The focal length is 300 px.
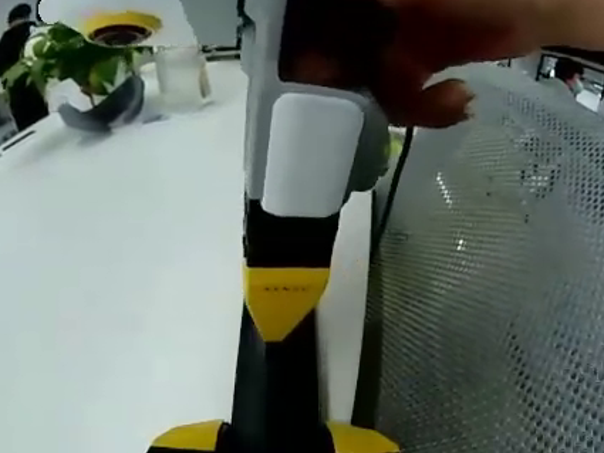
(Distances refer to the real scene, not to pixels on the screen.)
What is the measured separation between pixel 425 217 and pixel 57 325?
26.6 centimetres

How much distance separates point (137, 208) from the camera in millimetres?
250

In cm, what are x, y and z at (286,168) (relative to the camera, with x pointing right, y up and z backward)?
(-0.3, 1.3, -6.4)

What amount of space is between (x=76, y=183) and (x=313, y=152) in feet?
1.207

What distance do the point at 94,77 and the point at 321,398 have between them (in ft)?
2.069

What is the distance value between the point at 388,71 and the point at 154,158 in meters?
0.336

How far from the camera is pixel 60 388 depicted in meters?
0.109

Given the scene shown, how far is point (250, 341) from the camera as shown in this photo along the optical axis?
130 mm

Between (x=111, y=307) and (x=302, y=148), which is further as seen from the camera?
(x=111, y=307)

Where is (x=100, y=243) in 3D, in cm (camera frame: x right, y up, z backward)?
(-16.6, -0.9, -20.9)

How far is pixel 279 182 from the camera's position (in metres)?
0.066

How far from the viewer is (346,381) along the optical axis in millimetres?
131

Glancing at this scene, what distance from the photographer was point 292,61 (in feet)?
0.181

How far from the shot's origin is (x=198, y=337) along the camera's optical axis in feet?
0.487

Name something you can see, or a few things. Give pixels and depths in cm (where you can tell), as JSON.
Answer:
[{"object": "white round bench", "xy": [49, 321], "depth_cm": 14.4}, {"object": "dark round pot", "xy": [101, 114]}, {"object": "small clear glass container", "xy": [176, 71]}]

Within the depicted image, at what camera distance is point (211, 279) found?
184 mm

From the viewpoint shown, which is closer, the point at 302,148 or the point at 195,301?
the point at 302,148

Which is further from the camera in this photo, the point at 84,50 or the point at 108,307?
the point at 84,50
